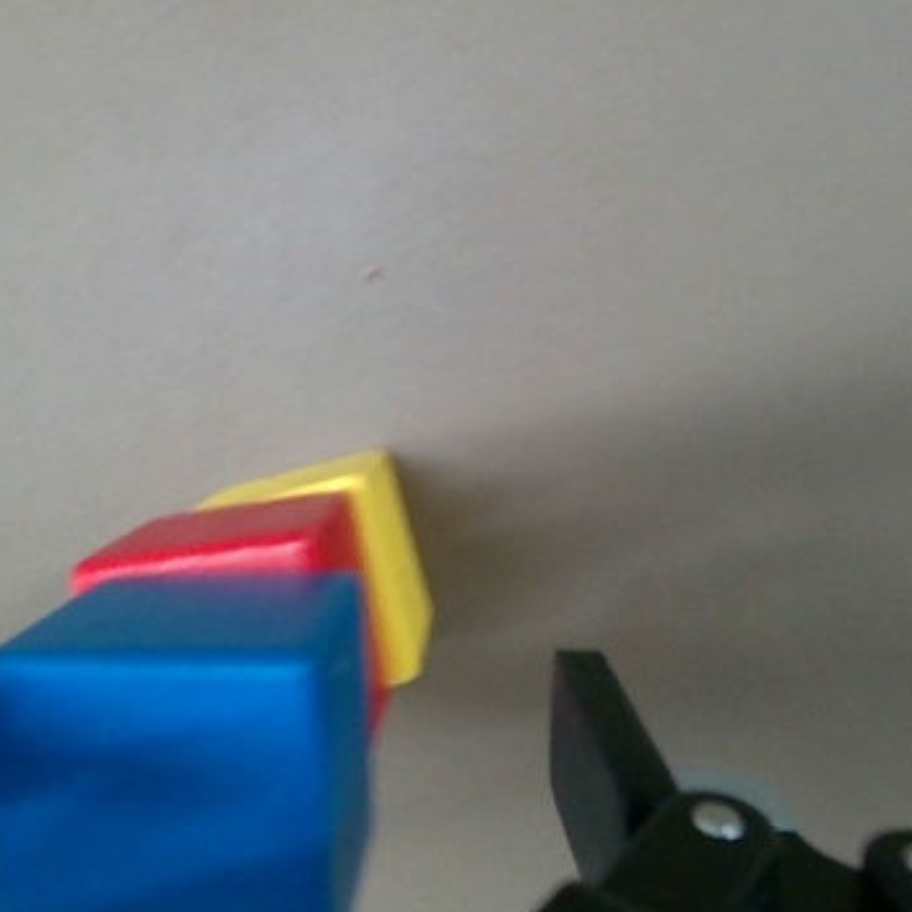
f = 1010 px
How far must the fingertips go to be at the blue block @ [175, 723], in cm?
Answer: I estimate 2.5cm.
